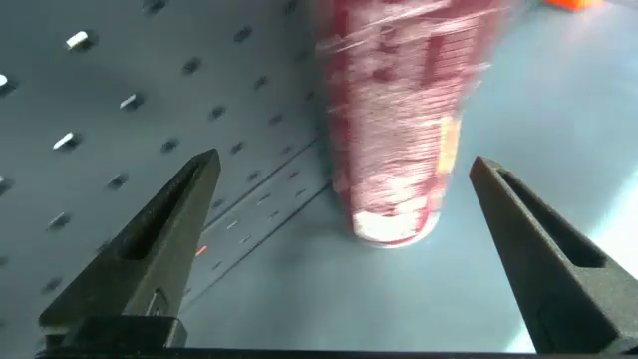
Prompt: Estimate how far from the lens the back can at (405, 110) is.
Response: About 0.146 metres

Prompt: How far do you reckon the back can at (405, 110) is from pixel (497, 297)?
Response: About 0.144 metres

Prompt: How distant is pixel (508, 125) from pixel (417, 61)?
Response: About 0.203 metres

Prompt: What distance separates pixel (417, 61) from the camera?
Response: About 0.126 metres

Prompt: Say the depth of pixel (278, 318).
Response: About 0.213 metres

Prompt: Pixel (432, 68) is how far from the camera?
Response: About 0.128 metres

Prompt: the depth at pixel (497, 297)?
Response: About 0.208 metres

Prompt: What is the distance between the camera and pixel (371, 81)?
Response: About 0.137 metres

